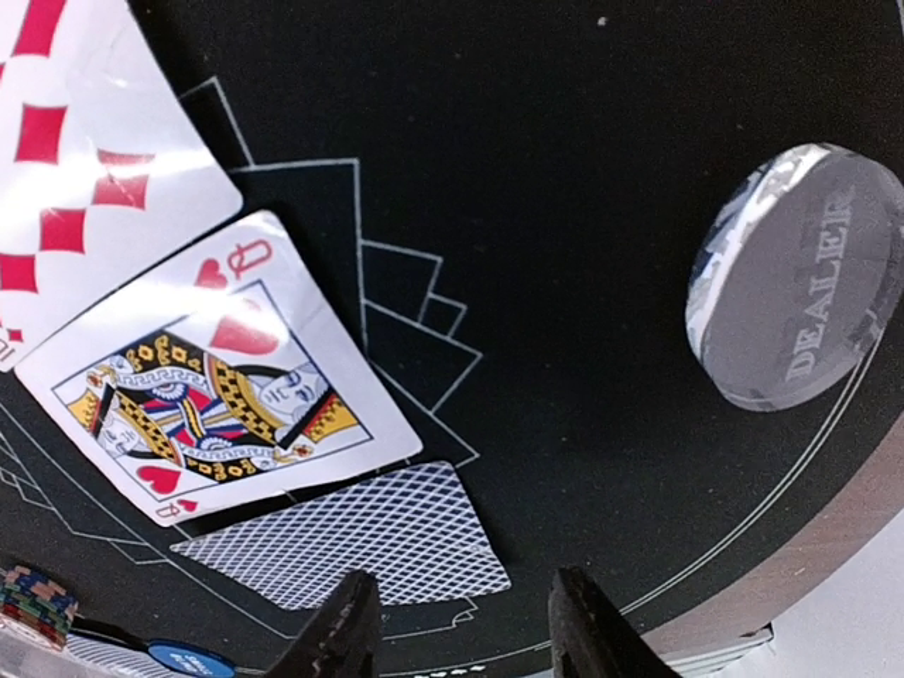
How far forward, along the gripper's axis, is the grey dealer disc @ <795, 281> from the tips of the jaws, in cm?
1.2 cm
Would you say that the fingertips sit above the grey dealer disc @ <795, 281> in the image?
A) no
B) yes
A
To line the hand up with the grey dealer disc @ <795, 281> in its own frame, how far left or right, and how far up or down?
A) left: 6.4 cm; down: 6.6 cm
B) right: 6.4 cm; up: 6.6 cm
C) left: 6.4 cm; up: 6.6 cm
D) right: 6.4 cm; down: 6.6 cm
B
